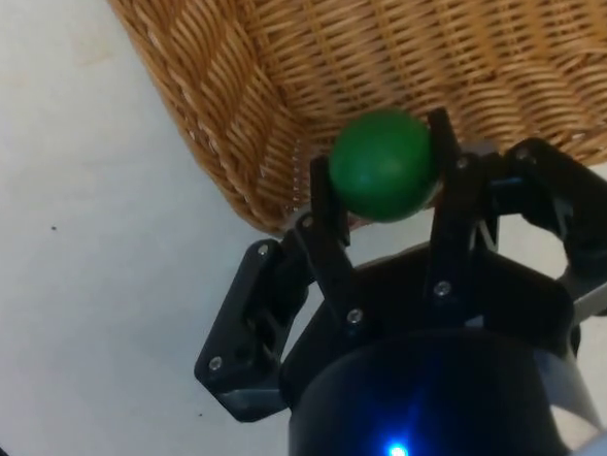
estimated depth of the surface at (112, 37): 31.1 centimeters
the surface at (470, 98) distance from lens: 29.7 centimeters
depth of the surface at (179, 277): 39.4 centimeters
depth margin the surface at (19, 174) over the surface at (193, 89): 9.3 centimeters
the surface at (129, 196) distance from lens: 36.2 centimeters
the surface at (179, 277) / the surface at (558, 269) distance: 22.9 centimeters
